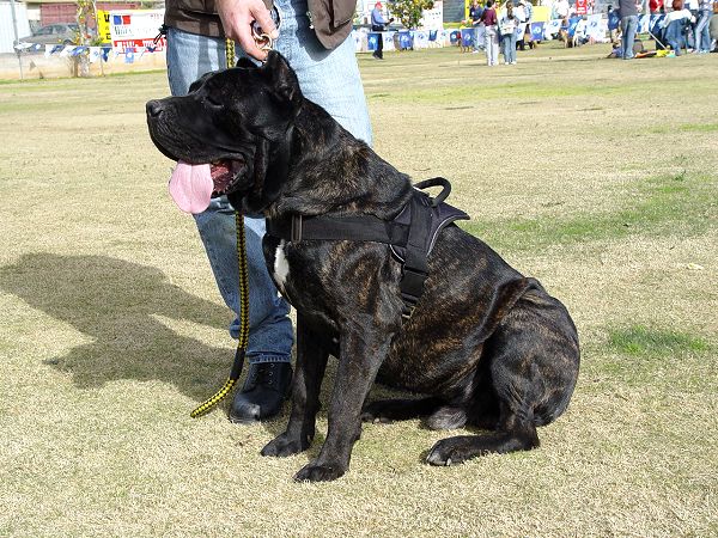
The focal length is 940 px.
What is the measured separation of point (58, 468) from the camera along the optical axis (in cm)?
362

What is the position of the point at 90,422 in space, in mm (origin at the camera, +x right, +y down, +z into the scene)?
(-1164, 666, 4070)

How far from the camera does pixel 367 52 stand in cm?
5228

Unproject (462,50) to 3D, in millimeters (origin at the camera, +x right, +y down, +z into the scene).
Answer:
(5116, -10794, 46438)

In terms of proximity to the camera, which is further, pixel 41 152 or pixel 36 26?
pixel 36 26

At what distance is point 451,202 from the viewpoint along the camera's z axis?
28.4 feet

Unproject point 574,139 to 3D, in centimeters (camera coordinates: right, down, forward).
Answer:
(289, -174, 1257)

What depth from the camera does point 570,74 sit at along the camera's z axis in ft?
81.4

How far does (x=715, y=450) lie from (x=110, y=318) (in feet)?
11.7

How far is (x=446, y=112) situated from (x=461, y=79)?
9.20m

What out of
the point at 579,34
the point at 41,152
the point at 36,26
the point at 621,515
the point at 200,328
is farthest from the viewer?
the point at 36,26

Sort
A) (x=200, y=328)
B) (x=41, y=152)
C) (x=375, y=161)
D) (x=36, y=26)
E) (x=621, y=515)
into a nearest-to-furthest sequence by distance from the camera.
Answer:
(x=621, y=515), (x=375, y=161), (x=200, y=328), (x=41, y=152), (x=36, y=26)

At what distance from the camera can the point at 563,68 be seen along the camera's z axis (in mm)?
27625

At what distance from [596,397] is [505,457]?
2.57 feet

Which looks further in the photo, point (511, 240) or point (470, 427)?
point (511, 240)

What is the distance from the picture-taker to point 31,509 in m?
3.27

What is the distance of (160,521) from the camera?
3.16 meters

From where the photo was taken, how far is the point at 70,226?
841 centimetres

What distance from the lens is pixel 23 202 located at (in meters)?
9.66

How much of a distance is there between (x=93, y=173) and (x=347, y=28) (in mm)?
8036

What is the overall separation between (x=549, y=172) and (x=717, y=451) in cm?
678

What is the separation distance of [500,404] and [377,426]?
588mm

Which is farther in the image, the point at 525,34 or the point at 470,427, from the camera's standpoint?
the point at 525,34
